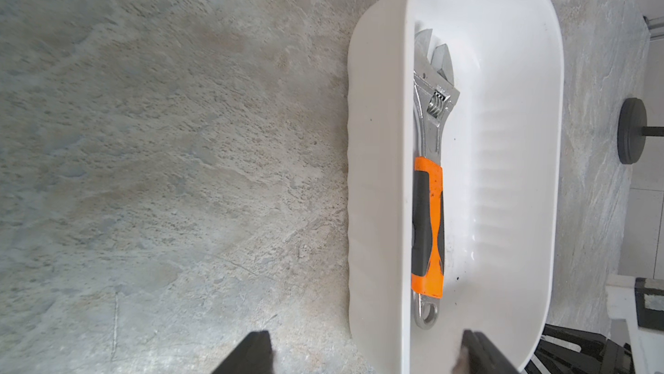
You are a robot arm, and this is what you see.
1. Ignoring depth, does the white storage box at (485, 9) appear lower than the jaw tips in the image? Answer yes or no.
no
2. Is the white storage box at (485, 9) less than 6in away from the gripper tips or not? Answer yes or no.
no
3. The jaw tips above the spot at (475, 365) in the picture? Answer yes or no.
yes
